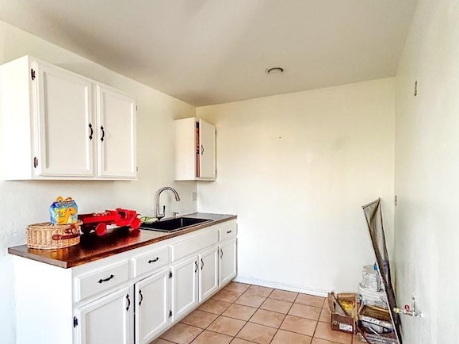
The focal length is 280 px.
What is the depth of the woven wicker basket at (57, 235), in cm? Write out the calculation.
Endpoints: (26, 237), (81, 235)
Actual span ≈ 34.6 cm
Span in the image = √((81 − 26)² + (237 − 235)²) = 55 px
Depth = focal length × actual span / span in the image = 280 × 34.6 / 55 = 176.1 cm
